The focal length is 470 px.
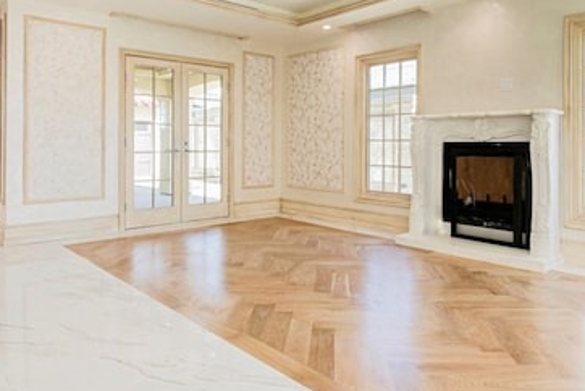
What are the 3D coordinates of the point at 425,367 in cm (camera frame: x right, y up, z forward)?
(67, -85, 238)

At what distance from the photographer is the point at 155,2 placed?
16.5ft

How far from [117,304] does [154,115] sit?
3.41 meters

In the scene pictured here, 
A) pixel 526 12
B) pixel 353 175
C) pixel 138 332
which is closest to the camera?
pixel 138 332

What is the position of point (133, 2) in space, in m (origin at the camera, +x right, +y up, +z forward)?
(-1.75, 2.14, 5.04)

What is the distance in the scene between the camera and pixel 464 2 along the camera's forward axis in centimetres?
477

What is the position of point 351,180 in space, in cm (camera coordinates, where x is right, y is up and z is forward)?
(81, 23, 626)

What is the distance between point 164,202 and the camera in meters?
6.30

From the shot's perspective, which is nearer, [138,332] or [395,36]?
[138,332]

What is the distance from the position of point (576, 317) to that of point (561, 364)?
2.59ft

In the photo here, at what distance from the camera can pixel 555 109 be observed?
4141 mm

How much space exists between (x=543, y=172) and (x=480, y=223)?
34.8 inches

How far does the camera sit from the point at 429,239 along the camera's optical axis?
502 centimetres

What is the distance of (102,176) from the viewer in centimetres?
573

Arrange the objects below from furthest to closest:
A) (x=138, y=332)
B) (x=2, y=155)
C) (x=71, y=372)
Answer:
1. (x=2, y=155)
2. (x=138, y=332)
3. (x=71, y=372)

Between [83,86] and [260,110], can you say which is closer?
[83,86]

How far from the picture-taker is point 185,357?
251 cm

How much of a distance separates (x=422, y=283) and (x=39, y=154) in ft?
14.0

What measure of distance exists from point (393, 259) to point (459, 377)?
90.0 inches

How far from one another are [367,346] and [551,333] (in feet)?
3.70

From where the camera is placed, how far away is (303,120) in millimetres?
6947

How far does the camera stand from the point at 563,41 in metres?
4.07

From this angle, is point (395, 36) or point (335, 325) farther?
point (395, 36)
